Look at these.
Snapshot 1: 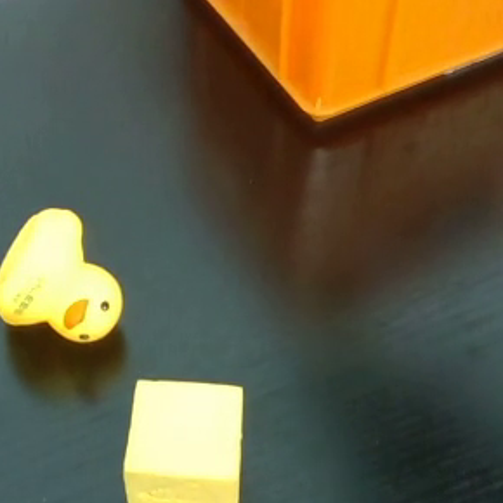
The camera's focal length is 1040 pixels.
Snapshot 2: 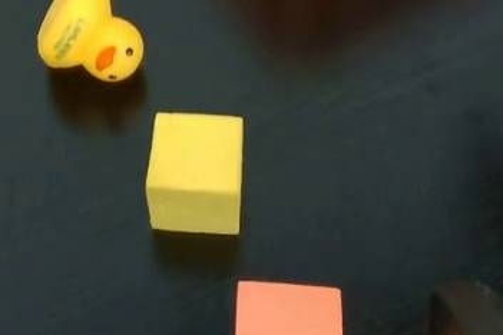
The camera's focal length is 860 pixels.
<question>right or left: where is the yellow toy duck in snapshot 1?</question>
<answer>left</answer>
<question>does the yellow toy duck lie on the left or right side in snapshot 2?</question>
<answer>left</answer>
